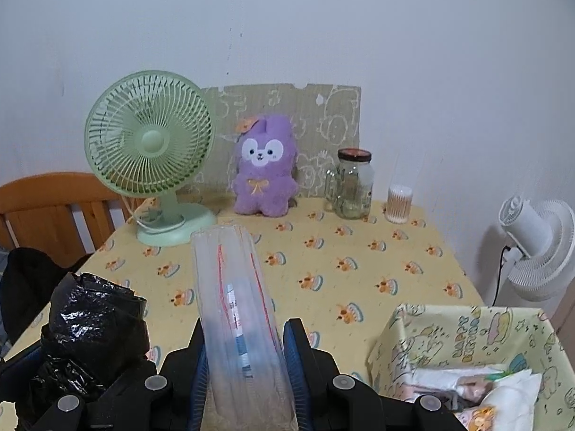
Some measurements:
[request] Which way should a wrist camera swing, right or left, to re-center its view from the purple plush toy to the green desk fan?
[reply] Left.
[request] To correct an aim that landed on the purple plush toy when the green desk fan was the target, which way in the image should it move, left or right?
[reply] Left.
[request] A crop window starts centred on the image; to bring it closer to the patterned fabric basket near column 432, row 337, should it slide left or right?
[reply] Right.
